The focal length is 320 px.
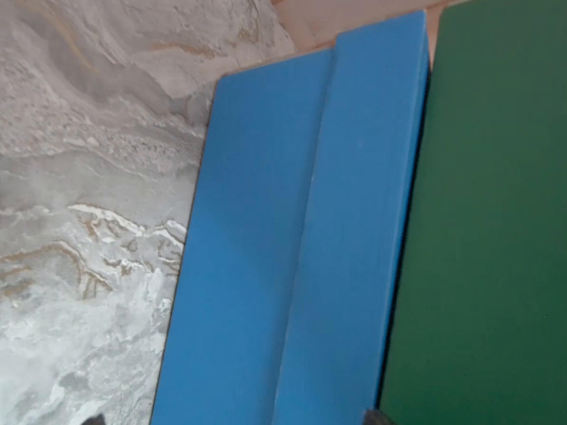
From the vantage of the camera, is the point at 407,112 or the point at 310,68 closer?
the point at 407,112

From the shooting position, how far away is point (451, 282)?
5.01 inches

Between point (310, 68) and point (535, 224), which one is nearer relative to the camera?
point (535, 224)

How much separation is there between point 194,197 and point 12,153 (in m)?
0.098

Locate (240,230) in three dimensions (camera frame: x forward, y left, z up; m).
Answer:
(0.170, 0.024, -0.010)

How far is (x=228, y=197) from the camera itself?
0.591 ft

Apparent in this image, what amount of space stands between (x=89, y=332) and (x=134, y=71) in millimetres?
122

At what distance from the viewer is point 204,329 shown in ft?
0.540

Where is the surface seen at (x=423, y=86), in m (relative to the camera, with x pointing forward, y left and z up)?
(0.152, -0.058, 0.049)

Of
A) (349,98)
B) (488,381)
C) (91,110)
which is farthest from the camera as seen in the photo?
(349,98)

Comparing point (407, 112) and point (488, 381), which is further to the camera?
point (407, 112)

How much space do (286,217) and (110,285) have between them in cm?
9.3

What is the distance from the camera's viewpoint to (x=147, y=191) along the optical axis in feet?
0.537

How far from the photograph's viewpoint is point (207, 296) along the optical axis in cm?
16.9

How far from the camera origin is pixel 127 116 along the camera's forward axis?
154 mm

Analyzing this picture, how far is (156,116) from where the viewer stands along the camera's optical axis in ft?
0.555

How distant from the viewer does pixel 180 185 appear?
185 millimetres

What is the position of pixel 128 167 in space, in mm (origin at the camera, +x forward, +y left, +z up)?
(154, 79, 21)

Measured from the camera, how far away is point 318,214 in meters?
0.151

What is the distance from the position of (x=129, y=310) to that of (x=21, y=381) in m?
0.054

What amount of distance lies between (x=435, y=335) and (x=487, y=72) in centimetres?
9.4

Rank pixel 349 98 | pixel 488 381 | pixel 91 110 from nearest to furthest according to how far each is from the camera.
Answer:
pixel 488 381 → pixel 91 110 → pixel 349 98

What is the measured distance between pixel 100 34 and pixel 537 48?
0.563 feet
